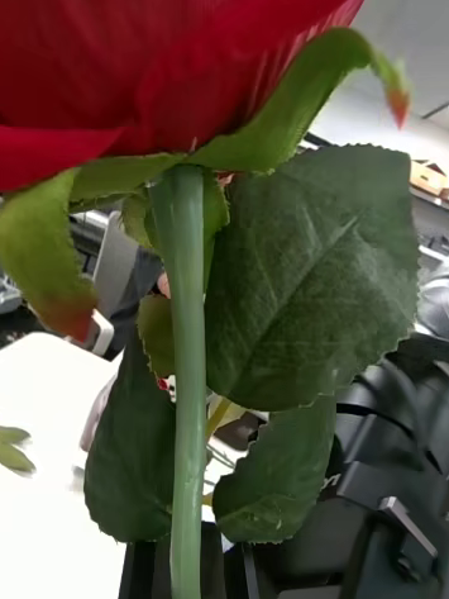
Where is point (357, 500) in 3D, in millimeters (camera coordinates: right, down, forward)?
(59, 90, 227)

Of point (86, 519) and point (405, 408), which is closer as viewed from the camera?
point (405, 408)

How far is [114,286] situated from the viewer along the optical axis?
1.533 m

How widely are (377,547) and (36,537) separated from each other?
0.477 meters

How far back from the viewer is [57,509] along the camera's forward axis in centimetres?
62.4

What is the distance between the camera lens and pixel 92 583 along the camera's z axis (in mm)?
547

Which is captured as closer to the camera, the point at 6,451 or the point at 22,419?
the point at 6,451

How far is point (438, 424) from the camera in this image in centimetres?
28.0

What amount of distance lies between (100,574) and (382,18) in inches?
189.17

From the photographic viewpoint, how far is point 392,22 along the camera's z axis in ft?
13.805

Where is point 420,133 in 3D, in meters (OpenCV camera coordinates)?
(2.079, -1.766, 5.353)

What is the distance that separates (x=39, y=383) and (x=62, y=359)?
132 mm

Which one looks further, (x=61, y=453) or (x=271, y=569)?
(x=61, y=453)

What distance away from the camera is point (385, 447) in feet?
0.825

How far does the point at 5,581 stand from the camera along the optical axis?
0.500 metres

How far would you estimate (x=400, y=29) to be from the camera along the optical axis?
13.931ft

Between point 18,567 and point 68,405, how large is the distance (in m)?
0.358

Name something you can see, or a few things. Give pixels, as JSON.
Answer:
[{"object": "red rose", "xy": [119, 12]}]
